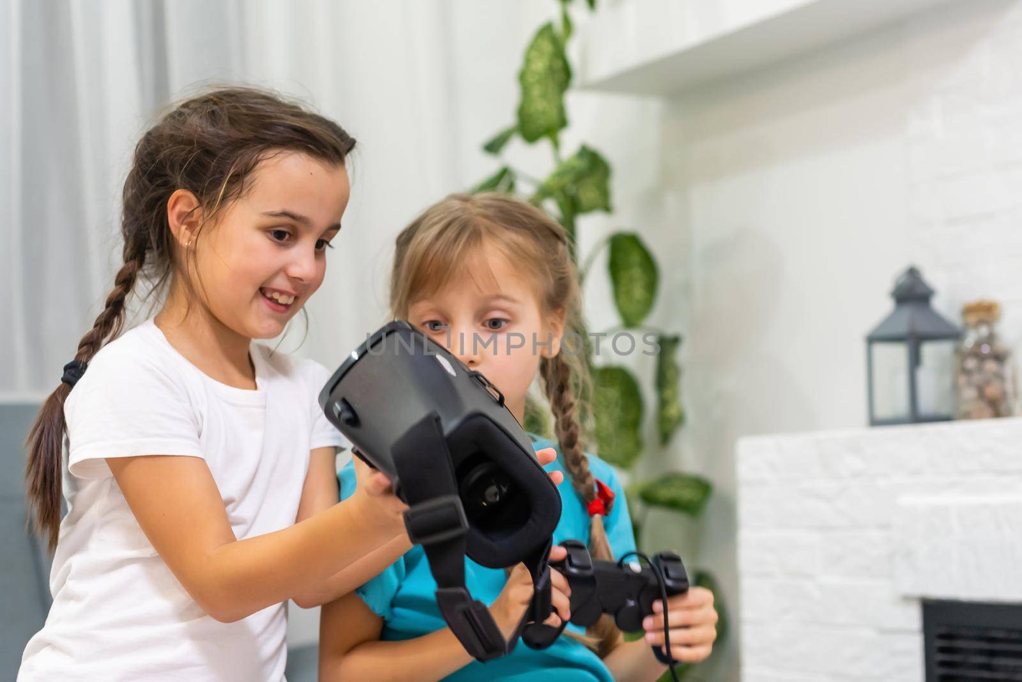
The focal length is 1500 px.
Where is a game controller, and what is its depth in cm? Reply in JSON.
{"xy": [612, 591], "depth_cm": 126.7}
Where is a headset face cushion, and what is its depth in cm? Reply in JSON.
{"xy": [502, 493], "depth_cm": 109.0}
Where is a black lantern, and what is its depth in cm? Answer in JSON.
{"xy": [911, 359], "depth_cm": 223.4}
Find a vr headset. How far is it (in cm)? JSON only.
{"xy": [451, 470], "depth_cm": 101.3}
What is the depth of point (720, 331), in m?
2.847
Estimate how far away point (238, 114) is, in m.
1.342
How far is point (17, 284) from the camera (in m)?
1.894
